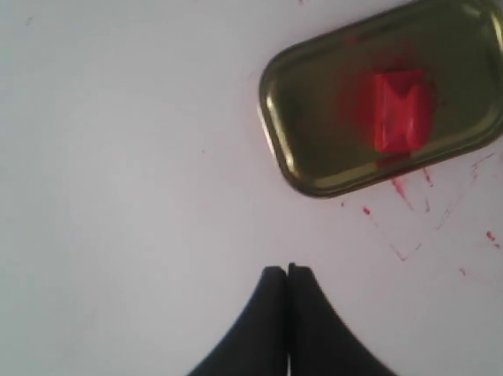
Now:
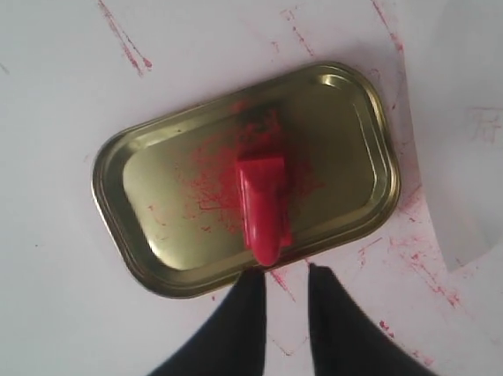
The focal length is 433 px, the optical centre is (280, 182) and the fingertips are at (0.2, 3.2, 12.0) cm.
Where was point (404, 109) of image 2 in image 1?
out of view
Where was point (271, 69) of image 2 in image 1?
out of view
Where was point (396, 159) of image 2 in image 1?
out of view
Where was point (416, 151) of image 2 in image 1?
out of view
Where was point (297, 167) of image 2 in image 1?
[426, 85]
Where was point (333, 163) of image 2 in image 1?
[457, 82]
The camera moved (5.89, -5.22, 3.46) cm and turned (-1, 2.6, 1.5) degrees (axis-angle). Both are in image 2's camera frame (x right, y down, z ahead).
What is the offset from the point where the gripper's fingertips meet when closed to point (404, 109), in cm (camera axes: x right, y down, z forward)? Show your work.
In image 1: out of view, so can't triangulate
Depth by eye ≈ 20.6 cm
Right of the camera = (x − centre x) × depth / focal length = (404 − 280) × 20.6 / 433 = 5.9 cm
Down from the camera = (y − centre y) × depth / focal length = (109 − 182) × 20.6 / 433 = -3.5 cm
From the fingertips = (right, down, depth) − fingertips = (5.9, -3.5, 20.6) − (0.2, 3.2, 12.0) = (5.7, -6.7, 8.6) cm
Is that point where the fingertips would close? no
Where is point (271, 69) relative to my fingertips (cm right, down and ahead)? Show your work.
In image 1: out of view, so can't triangulate
Depth by eye ≈ 19.7 cm
Right of the camera = (x − centre x) × depth / focal length = (271 − 280) × 19.7 / 433 = -0.4 cm
Down from the camera = (y − centre y) × depth / focal length = (69 − 182) × 19.7 / 433 = -5.1 cm
From the fingertips = (right, down, depth) − fingertips = (-0.4, -5.1, 19.7) − (0.2, 3.2, 12.0) = (-0.6, -8.3, 7.7) cm
Is that point where the fingertips would close? no
